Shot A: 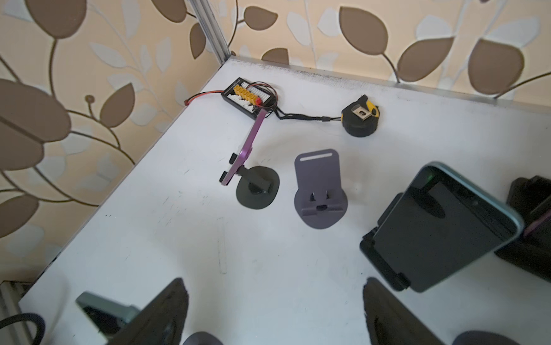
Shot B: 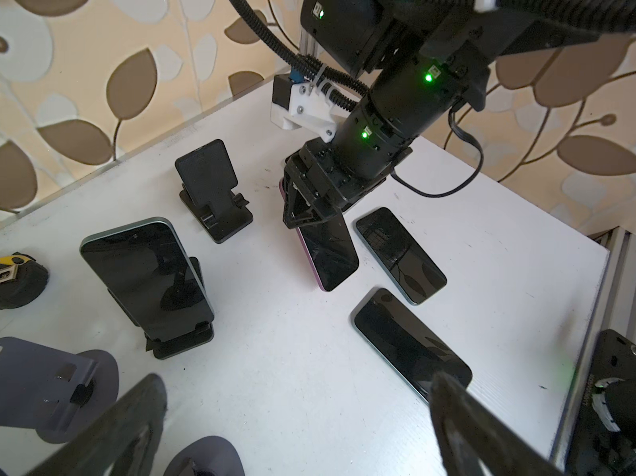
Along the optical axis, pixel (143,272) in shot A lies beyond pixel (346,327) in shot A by 107 millimetres.
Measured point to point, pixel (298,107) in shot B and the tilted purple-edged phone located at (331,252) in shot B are 165 millimetres apart.
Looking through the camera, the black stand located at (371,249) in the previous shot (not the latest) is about 296 millimetres away.
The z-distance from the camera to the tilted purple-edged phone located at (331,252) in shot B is 347 millimetres.
